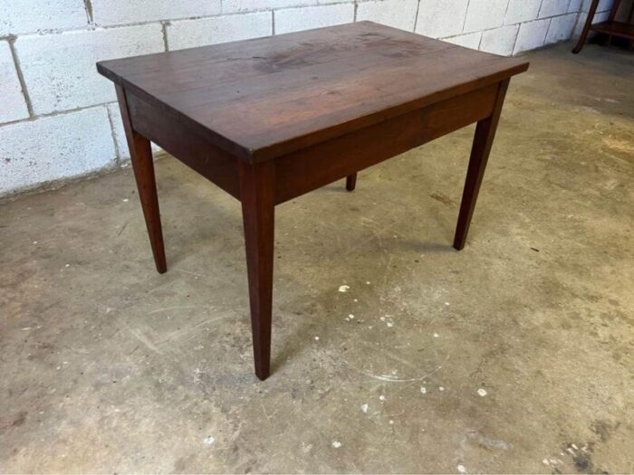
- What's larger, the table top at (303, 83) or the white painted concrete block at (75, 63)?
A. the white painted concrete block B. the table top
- B.
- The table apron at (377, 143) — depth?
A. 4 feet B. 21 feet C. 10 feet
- A.
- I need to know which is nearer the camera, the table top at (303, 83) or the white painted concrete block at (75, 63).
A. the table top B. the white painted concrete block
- A.
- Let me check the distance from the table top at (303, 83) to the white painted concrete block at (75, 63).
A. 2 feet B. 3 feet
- B.
